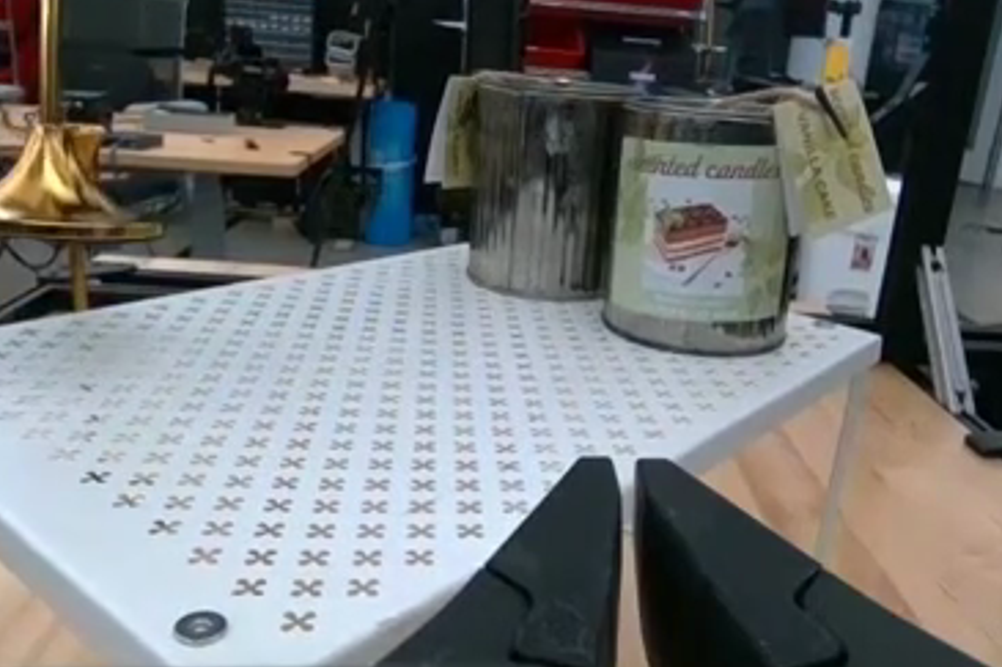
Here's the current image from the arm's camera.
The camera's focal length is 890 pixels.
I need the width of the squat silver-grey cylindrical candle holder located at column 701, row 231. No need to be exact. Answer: around 6cm
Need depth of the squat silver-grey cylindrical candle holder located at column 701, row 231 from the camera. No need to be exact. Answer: around 32cm
